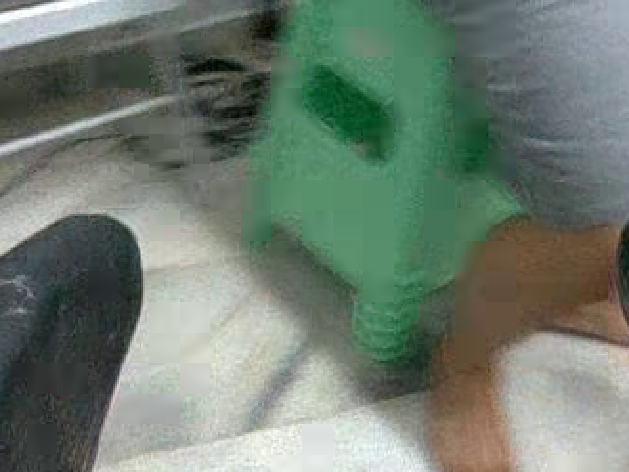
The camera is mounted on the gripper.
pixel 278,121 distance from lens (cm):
105.9
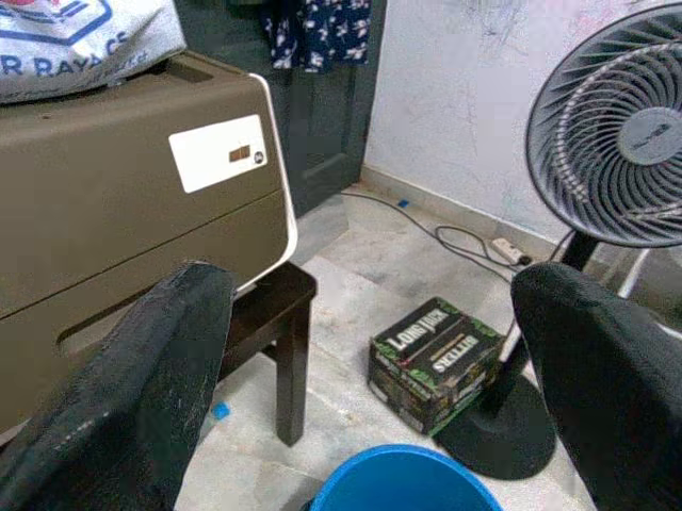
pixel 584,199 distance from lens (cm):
52.4
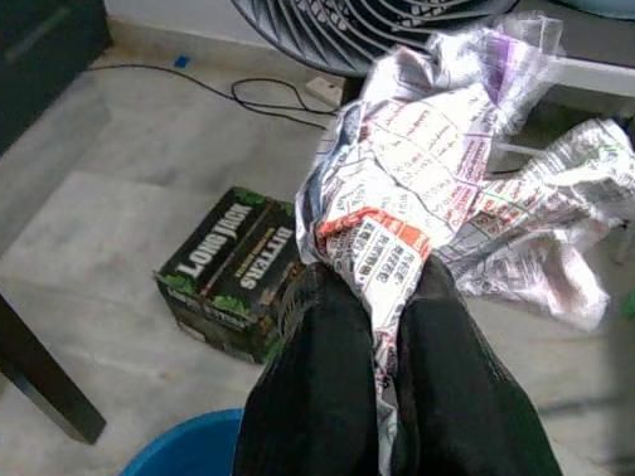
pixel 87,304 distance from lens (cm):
90.2
